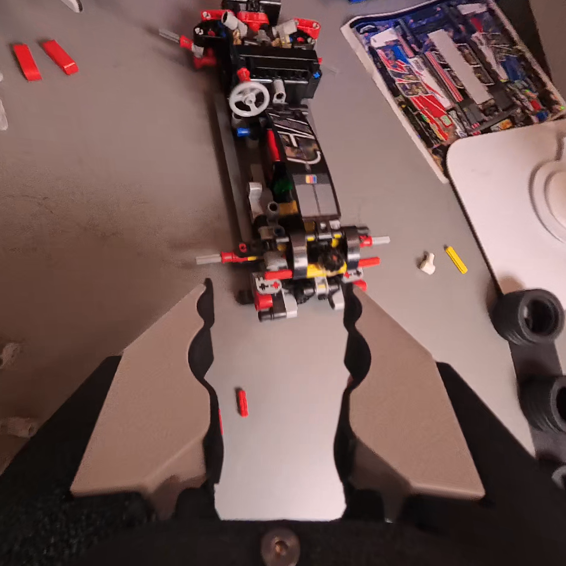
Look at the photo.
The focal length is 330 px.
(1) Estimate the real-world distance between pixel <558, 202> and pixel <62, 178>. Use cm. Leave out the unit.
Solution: 39.1
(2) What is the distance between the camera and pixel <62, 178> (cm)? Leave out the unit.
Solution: 21.3
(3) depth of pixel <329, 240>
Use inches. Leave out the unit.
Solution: 7.4
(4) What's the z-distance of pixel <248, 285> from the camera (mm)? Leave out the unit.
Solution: 222
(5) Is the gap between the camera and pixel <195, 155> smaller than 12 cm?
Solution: No
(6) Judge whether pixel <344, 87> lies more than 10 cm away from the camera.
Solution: Yes
